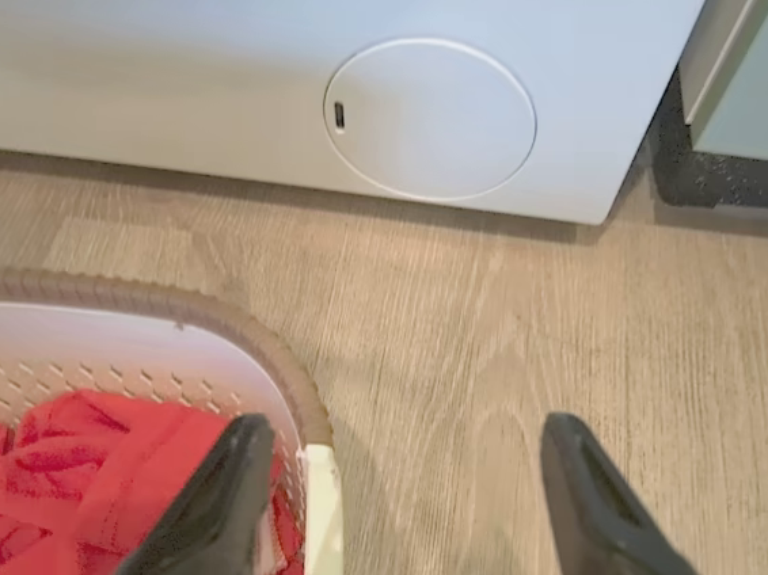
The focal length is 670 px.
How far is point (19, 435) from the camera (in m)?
0.295
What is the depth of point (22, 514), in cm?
27.2
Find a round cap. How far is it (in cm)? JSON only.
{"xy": [430, 121], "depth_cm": 34.8}
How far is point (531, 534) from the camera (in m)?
0.355
